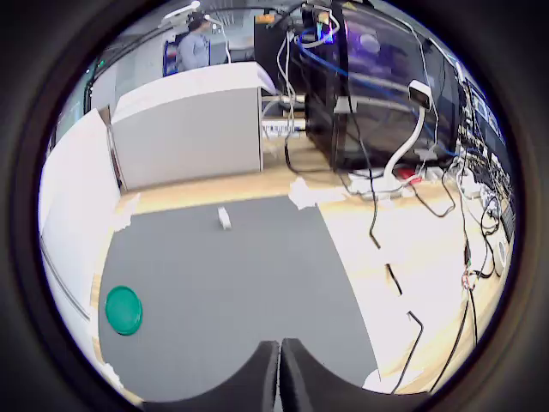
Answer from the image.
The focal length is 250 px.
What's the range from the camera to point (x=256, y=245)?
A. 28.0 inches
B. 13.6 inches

B

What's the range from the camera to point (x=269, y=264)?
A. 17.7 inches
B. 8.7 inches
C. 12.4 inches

C

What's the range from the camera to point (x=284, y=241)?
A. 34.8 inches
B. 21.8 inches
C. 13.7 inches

C

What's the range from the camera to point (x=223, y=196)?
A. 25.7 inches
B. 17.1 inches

B

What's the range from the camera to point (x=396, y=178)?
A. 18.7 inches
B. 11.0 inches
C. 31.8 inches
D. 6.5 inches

A

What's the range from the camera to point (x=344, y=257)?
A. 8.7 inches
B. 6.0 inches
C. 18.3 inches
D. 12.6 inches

D

